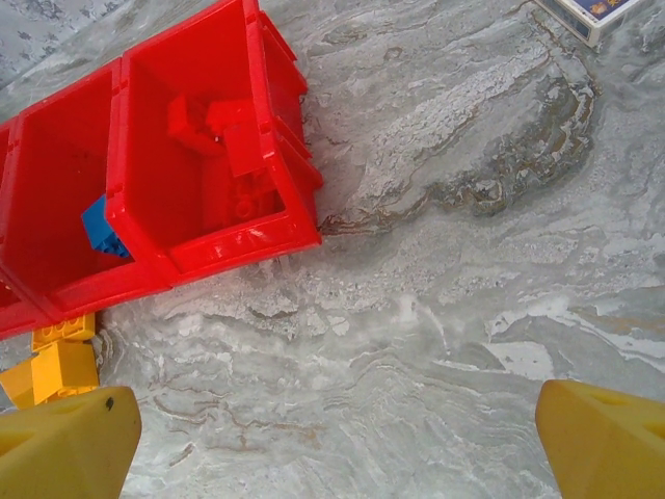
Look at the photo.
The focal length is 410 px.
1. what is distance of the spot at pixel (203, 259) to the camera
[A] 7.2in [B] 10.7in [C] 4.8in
[B]
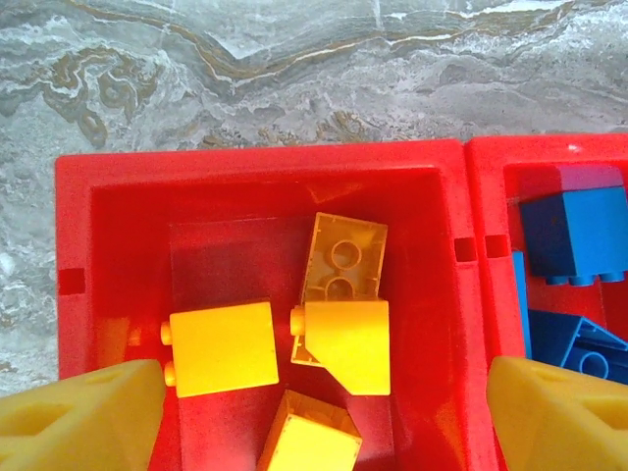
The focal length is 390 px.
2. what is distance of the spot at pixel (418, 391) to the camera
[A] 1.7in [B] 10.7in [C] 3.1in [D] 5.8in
[D]
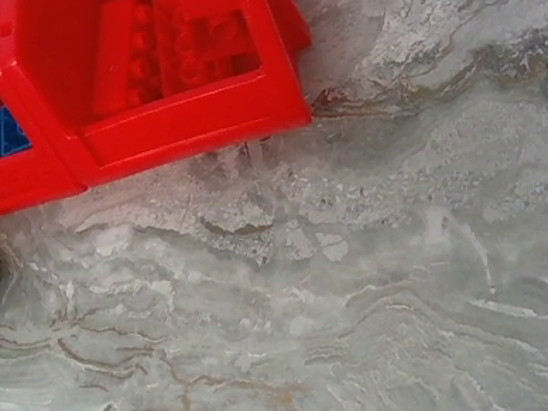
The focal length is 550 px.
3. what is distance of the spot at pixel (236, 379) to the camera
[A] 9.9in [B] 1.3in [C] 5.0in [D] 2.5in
[A]
